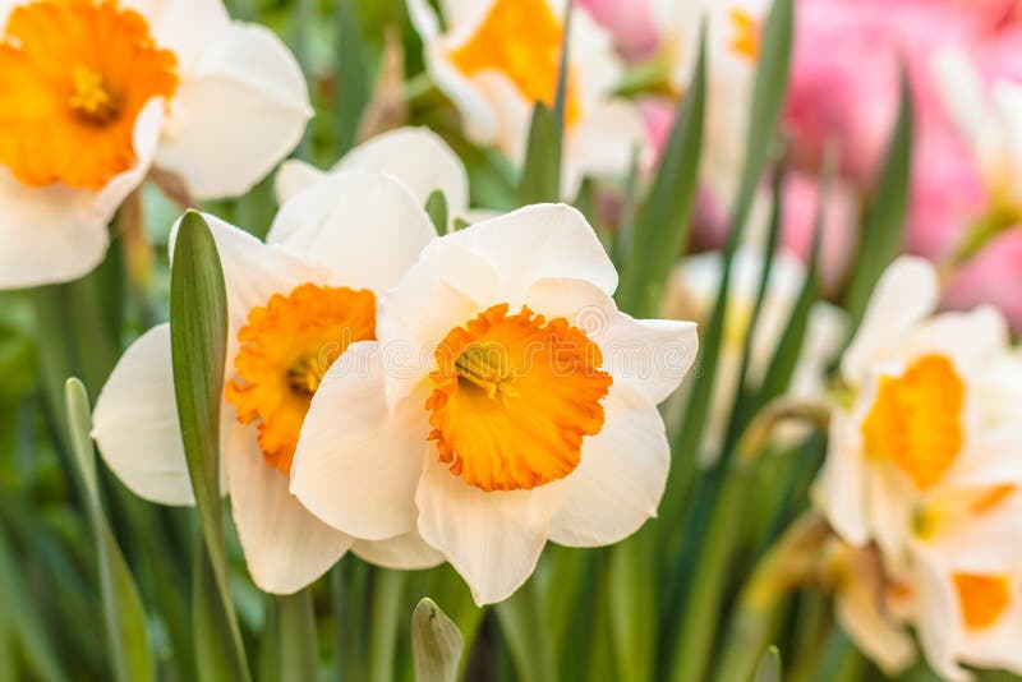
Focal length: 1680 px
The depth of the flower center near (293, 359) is 13.7 in.
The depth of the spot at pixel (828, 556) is 17.6 in.
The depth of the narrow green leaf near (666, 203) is 16.8 in.
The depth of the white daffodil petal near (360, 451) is 13.0 in.
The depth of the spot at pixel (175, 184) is 14.9 in.
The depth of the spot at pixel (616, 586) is 16.5 in.
